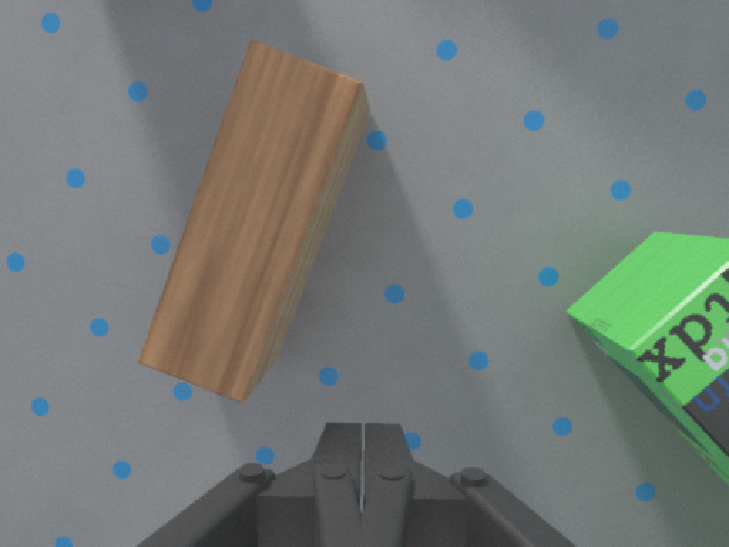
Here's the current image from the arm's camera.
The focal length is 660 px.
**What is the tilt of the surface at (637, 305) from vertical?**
0 degrees

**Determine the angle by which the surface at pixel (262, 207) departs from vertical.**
90 degrees

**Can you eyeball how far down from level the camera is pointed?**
84 degrees

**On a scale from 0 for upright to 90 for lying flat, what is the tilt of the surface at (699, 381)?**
90 degrees

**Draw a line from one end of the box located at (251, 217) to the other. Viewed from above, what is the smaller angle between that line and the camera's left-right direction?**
69 degrees

